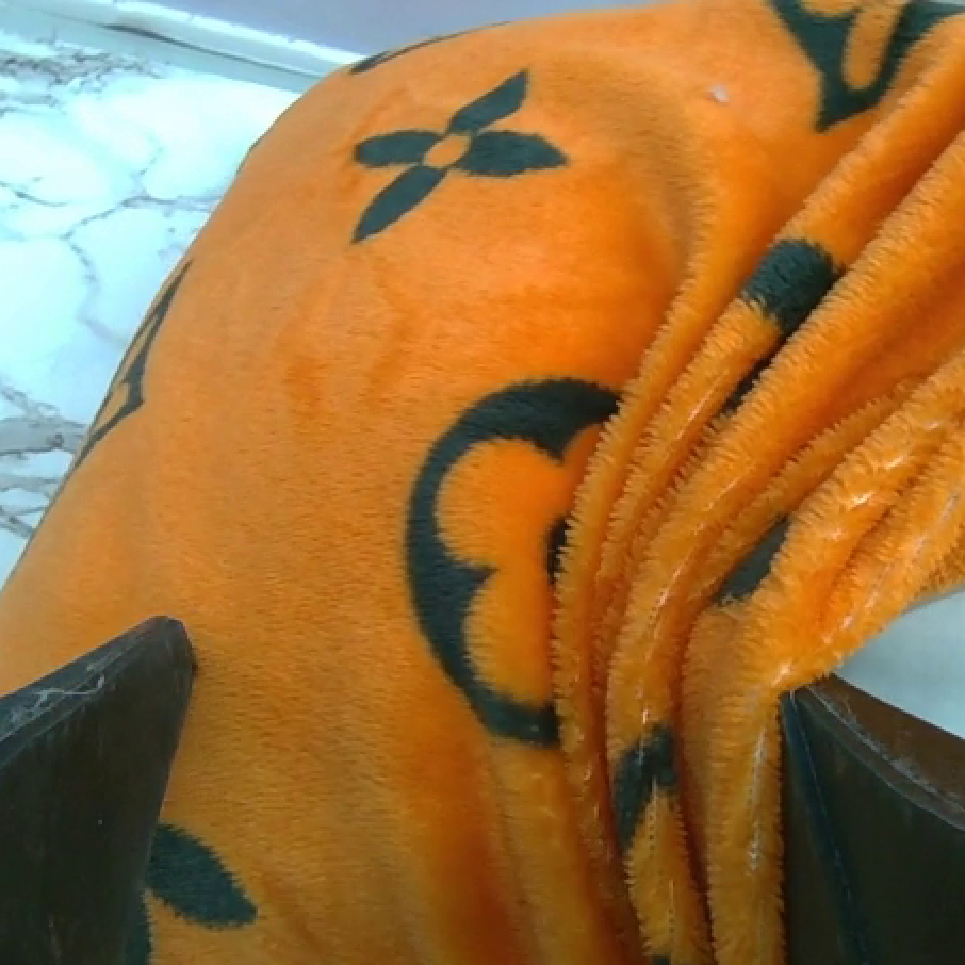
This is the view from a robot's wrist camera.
Q: How far from the tips of my gripper is the pillowcase near (429, 427) (centimeters)?
A: 3.5 centimetres in a straight line.
